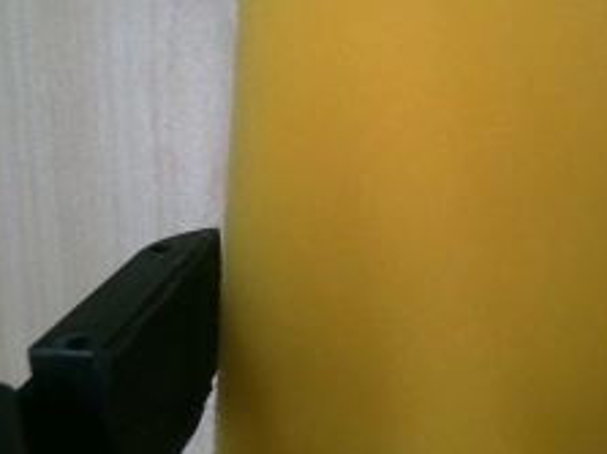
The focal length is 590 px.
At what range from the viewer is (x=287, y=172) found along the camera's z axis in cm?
7.1

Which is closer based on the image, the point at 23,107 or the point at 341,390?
the point at 341,390

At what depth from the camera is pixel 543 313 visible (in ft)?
0.213

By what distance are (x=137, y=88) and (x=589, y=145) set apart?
0.097 metres

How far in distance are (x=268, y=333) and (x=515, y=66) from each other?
0.142 ft

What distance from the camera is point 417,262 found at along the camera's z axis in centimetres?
6.8

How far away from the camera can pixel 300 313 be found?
0.234 feet

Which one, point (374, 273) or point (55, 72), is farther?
point (55, 72)

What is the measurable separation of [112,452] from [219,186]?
6.9cm

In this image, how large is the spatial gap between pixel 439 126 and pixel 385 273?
0.018 meters

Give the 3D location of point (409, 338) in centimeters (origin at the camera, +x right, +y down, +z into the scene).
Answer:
(1.3, 1.3, 6.8)

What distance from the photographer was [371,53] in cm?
6.8

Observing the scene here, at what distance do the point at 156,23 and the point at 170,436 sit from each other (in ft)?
0.295

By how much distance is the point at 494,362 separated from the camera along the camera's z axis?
0.218 ft

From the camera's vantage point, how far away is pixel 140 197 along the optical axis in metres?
0.128

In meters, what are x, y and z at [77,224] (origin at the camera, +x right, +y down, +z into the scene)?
(-0.046, -0.001, 0.130)

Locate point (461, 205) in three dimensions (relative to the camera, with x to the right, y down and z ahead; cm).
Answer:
(1.8, -0.3, 6.7)

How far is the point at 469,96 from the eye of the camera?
67 millimetres

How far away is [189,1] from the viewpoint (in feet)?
0.428

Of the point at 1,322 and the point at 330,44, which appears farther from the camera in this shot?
the point at 1,322

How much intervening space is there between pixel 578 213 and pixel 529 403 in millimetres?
23
